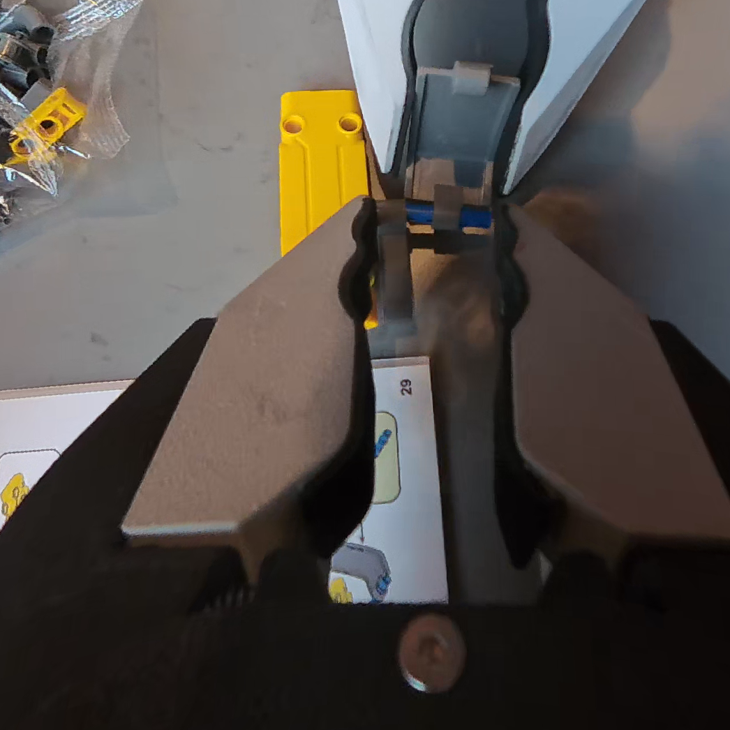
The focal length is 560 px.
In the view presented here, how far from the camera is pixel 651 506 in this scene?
2.61 inches

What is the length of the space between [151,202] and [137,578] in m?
0.136

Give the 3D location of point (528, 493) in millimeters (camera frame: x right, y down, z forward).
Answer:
(21, 15, 73)

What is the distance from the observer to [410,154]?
141mm

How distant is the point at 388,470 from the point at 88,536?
0.311 feet

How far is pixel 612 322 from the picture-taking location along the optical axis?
8.9cm

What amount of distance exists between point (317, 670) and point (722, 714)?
0.034 m

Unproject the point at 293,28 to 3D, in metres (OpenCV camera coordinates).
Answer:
(-0.023, -0.110, 0.170)

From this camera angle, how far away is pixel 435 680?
0.060m

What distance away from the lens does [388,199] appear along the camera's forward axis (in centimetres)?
15.7

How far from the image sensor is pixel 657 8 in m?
0.150

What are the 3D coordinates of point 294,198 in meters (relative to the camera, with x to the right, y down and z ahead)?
(-0.019, -0.046, 0.150)

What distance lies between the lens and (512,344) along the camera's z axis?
8.8cm

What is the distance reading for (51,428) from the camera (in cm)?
17.5

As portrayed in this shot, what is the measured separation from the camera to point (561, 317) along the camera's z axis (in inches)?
3.56
